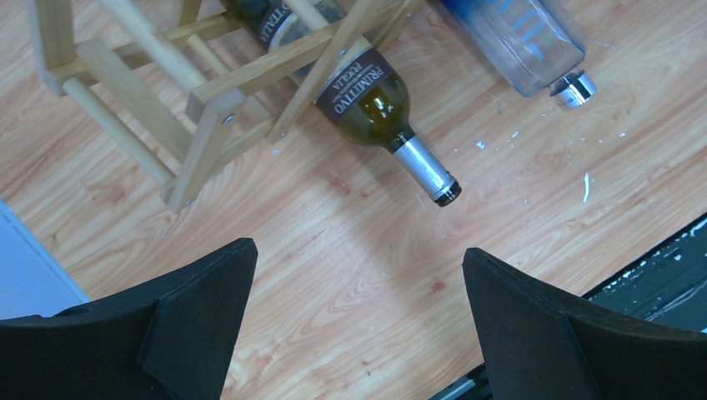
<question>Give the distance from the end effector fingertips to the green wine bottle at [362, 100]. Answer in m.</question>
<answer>0.175 m in a straight line.</answer>
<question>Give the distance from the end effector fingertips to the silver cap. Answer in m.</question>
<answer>0.288 m in a straight line.</answer>
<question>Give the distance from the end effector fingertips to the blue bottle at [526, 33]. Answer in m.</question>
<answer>0.271 m in a straight line.</answer>
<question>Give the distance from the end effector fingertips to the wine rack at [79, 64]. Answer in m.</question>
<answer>0.234 m in a straight line.</answer>
